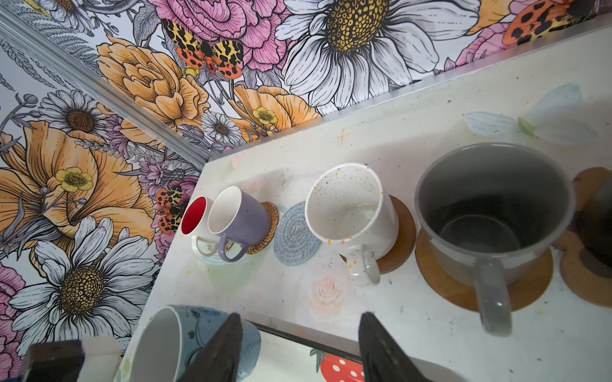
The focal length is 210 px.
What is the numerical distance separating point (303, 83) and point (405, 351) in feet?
1.49

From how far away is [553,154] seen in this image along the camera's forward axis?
0.23 m

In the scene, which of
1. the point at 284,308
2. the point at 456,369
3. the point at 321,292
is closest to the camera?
the point at 456,369

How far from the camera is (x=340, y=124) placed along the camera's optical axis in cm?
44.2

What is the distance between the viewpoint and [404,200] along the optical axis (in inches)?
11.86

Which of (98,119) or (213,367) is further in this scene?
(98,119)

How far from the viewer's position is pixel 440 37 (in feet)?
1.10

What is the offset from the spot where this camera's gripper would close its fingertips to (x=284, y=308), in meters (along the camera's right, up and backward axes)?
(-0.023, -0.106, -0.241)

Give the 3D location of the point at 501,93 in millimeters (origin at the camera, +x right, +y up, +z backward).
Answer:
(272, 137, -289)

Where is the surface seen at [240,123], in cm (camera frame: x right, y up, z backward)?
(-16.8, 20.6, -60.6)

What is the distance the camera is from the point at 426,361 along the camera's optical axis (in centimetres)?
21.9

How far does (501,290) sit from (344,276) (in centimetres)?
18.9

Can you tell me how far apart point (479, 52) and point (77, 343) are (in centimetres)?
57.7

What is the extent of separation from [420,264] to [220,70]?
511mm

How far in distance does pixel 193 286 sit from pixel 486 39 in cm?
68.6

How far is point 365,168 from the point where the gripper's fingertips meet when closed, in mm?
176

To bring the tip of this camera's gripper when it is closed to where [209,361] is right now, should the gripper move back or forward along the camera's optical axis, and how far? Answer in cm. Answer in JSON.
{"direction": "back", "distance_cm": 2.9}

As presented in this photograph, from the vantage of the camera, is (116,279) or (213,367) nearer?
(213,367)

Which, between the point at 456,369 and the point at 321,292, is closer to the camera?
the point at 456,369

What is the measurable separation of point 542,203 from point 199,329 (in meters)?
0.28

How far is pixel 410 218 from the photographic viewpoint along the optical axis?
0.28 m

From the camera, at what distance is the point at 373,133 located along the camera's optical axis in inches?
15.06

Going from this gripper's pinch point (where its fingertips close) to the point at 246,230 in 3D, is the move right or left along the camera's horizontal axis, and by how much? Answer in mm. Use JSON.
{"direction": "left", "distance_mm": 93}

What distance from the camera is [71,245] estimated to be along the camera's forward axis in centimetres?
51.9

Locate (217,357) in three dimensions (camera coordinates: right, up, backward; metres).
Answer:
(-0.026, -0.046, -0.067)

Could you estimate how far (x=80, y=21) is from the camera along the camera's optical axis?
0.44 m

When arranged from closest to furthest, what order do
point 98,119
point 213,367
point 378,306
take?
point 213,367
point 378,306
point 98,119
